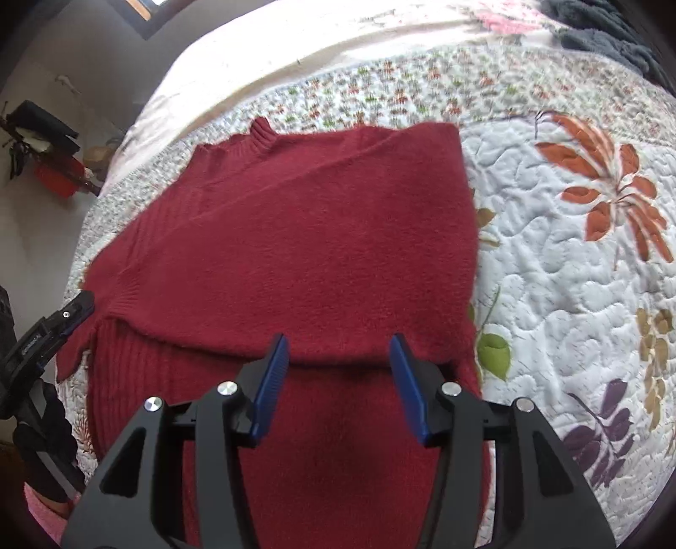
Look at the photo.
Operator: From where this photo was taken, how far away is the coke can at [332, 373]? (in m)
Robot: There isn't a coke can in this view.
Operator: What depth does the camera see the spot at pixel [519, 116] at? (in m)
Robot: I'd say 0.153 m.
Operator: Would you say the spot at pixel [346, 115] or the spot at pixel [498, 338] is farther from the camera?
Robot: The spot at pixel [346, 115], I'd say.
